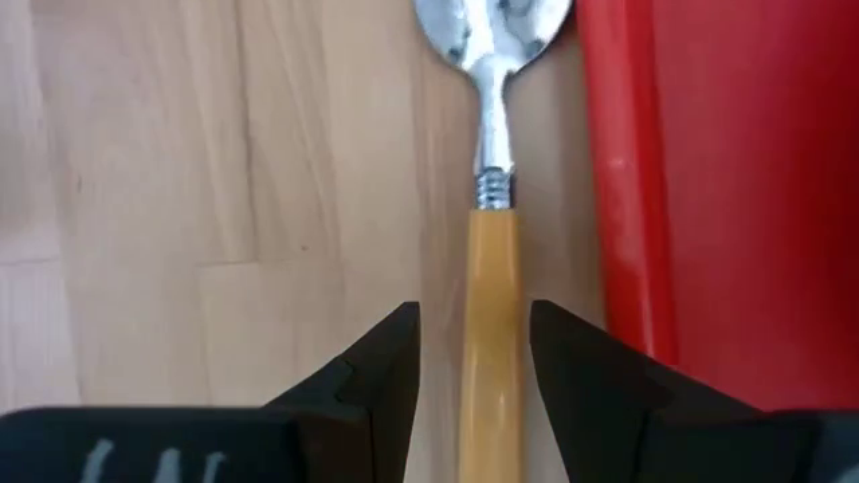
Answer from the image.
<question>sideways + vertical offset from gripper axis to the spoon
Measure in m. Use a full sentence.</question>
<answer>Lining up the fingers on the spoon means moving them 0.004 m right and 0.067 m up.</answer>
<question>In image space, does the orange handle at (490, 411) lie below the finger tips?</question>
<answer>Yes.</answer>
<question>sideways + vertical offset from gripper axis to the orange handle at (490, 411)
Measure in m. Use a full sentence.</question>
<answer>Lining up the fingers on the orange handle means moving them 0.004 m right and 0.022 m down.</answer>
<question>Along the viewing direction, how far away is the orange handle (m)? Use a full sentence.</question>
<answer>Seen from the camera, the orange handle lies at a depth of 0.109 m.</answer>
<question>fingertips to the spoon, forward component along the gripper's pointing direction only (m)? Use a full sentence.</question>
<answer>The remaining forward travel before the fingers are even with the spoon is 0.024 m.</answer>
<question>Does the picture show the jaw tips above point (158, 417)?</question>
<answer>Yes.</answer>
